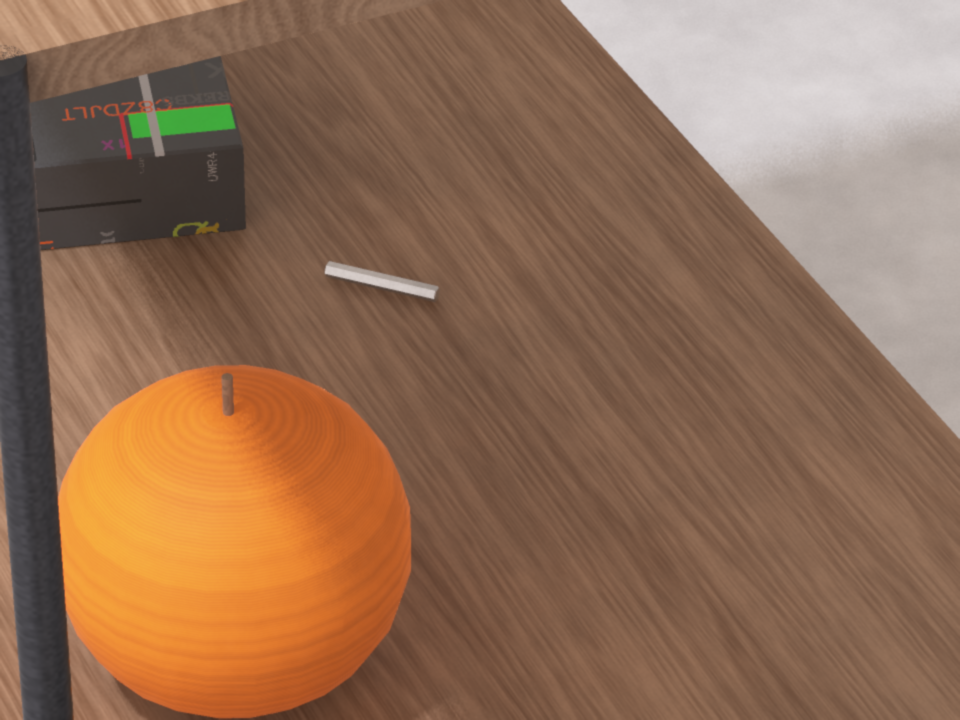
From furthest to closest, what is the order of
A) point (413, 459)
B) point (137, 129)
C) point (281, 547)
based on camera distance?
point (137, 129), point (413, 459), point (281, 547)

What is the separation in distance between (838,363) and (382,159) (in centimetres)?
15.0

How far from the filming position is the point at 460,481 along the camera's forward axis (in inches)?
36.95

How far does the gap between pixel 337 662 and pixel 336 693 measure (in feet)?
0.120

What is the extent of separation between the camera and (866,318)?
1.463 metres

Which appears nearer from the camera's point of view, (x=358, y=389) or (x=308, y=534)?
(x=308, y=534)

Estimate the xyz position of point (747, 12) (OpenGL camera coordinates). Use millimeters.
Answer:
(116, 150, -1634)

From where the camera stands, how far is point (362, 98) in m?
1.071

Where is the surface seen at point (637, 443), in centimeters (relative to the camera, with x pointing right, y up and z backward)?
(4.0, -2.1, -95.1)

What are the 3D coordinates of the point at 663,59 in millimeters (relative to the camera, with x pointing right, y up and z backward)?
(78, 128, -1604)

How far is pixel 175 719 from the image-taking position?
870 mm

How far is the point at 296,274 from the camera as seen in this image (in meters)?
1.005

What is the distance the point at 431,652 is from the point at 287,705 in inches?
2.04

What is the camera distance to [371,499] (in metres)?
0.839

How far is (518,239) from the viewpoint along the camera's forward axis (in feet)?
3.343

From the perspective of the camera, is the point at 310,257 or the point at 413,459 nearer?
the point at 413,459

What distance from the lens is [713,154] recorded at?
5.081ft

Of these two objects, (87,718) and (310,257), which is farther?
(310,257)

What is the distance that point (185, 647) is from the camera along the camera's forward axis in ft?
2.717

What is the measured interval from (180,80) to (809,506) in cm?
21.9

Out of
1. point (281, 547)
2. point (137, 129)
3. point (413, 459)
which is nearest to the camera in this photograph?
point (281, 547)

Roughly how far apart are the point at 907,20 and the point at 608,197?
0.622 meters

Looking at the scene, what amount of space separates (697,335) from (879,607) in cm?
11.3
